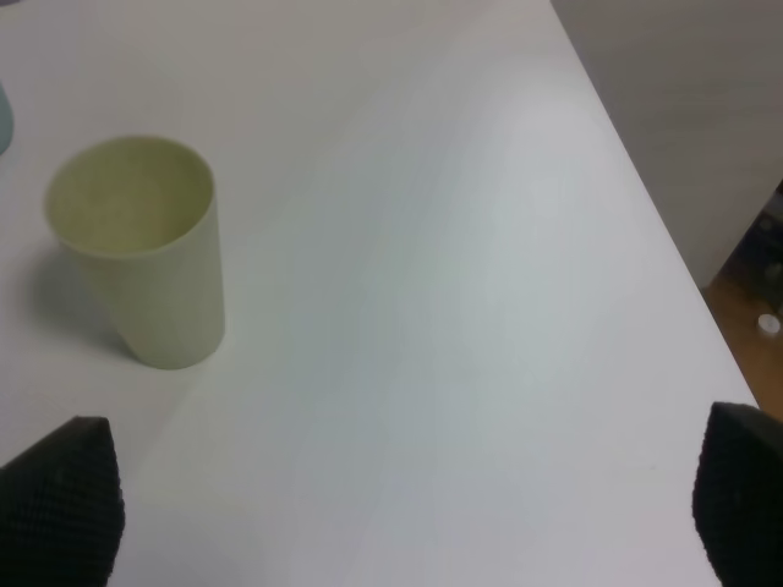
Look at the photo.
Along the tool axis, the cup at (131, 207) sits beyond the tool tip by 9.7 in.
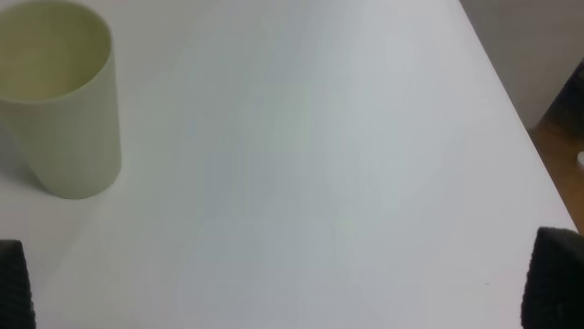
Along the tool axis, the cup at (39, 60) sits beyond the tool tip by 9.7 in.
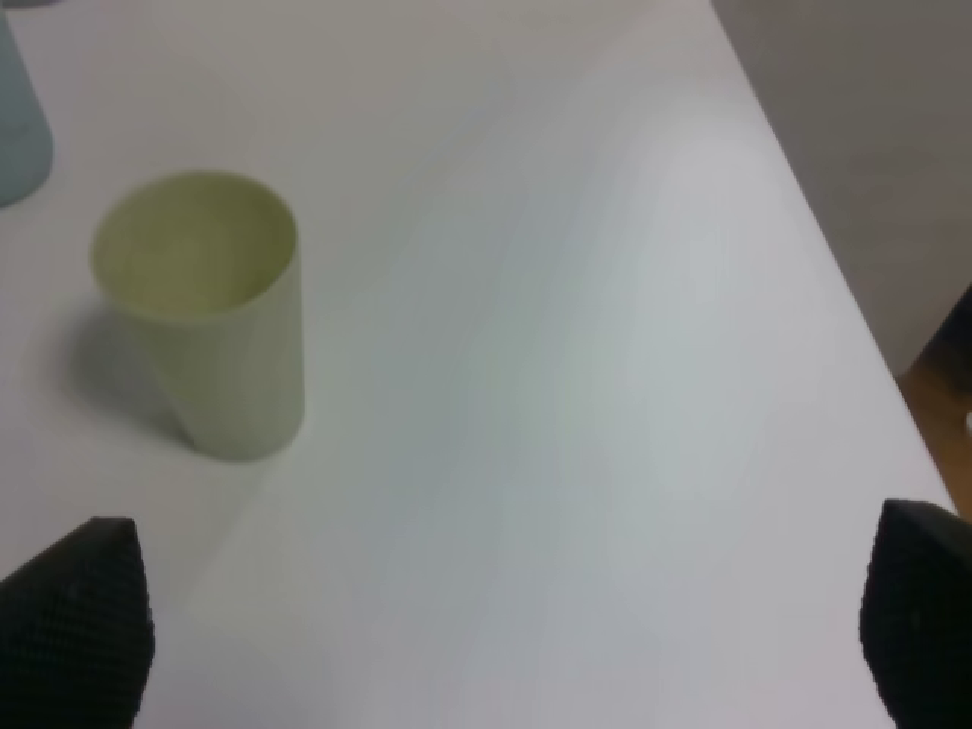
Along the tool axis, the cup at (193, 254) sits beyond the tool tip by 9.8 in.
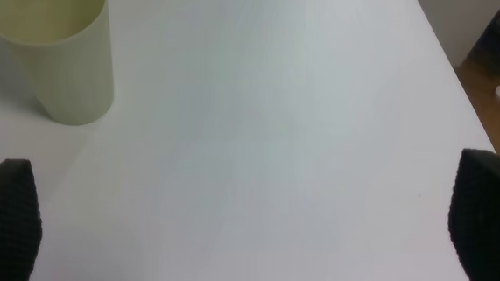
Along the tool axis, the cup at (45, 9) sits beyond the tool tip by 9.7 in.
